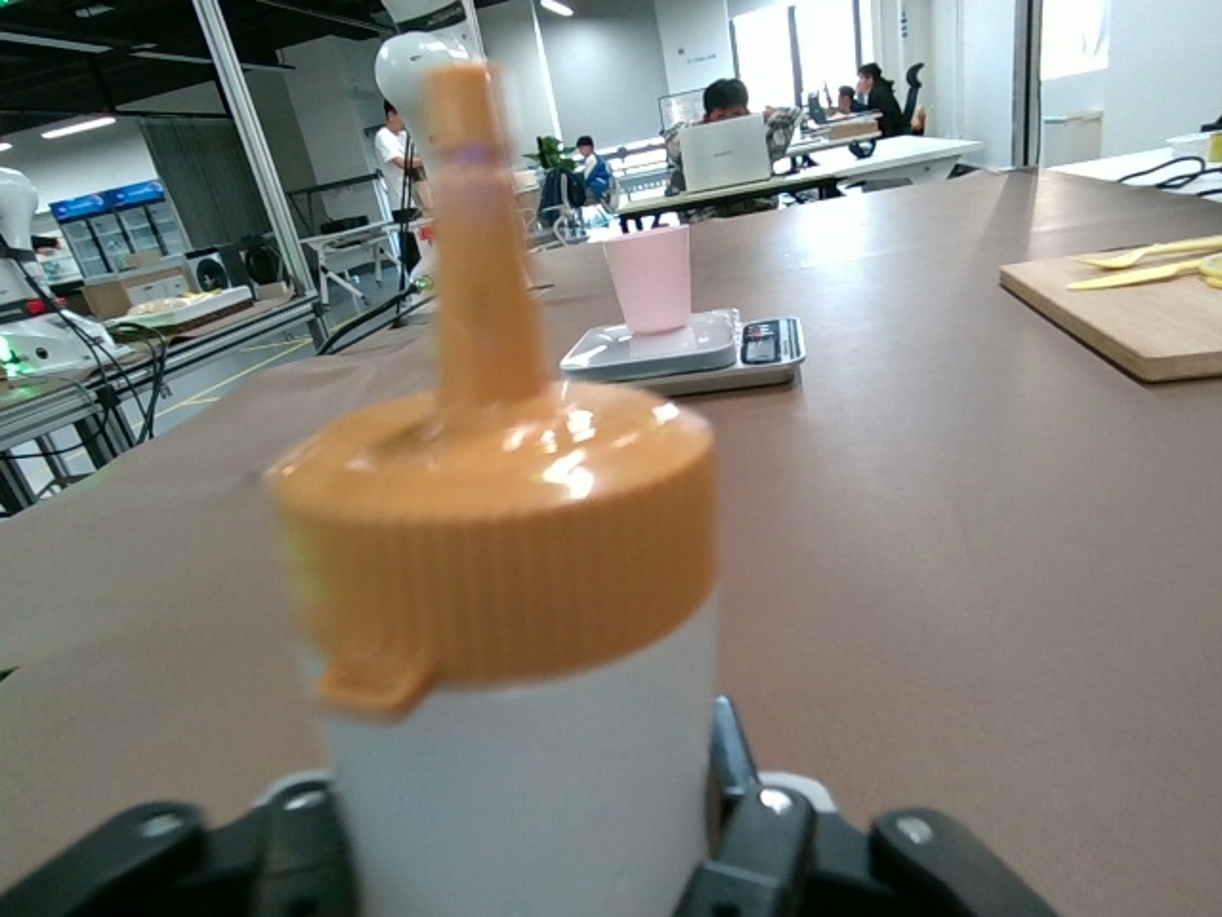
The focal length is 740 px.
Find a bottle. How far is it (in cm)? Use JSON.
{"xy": [516, 633], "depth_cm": 7.9}
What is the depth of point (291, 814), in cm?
11.0
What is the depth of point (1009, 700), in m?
0.240
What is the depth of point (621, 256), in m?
0.619
